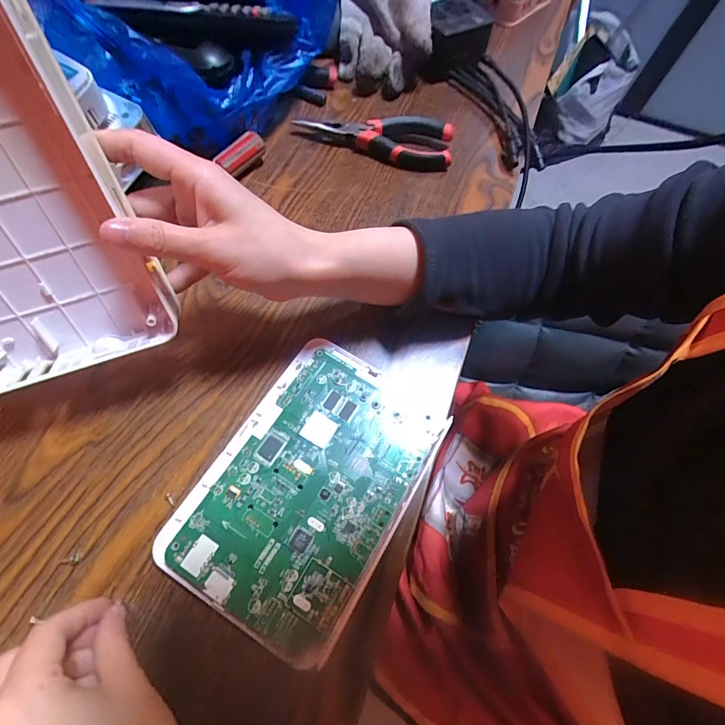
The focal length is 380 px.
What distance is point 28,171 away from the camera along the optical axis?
0.619ft

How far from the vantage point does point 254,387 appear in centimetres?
28.7

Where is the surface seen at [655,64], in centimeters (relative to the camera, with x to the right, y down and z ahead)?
(92.2, -93.4, 120.7)

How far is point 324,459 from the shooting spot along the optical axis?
0.841 feet

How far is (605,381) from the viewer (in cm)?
59.4

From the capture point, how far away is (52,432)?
0.846ft

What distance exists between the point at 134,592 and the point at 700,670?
281 mm

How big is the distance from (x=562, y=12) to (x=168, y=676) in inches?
32.00

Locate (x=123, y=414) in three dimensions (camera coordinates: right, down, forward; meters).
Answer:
(-0.167, 0.036, 0.269)

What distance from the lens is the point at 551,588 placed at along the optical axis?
0.846ft

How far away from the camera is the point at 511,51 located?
48.6 centimetres

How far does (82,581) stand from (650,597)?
30.8 centimetres

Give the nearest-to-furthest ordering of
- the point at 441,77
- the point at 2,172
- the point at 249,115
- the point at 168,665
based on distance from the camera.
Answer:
1. the point at 2,172
2. the point at 168,665
3. the point at 249,115
4. the point at 441,77

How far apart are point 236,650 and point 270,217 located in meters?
0.24

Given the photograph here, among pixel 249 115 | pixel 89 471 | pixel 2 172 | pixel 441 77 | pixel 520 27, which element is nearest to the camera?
pixel 2 172

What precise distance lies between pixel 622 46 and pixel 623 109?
0.837ft

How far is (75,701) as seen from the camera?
6.14 inches

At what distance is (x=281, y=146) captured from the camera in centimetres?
38.8

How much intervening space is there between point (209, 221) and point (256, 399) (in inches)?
5.02

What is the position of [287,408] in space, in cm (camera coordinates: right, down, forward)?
(-5.3, 3.2, 26.9)

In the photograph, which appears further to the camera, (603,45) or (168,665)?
(603,45)

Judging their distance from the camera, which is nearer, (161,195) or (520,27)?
(161,195)

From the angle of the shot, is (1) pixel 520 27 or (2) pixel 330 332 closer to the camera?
(2) pixel 330 332
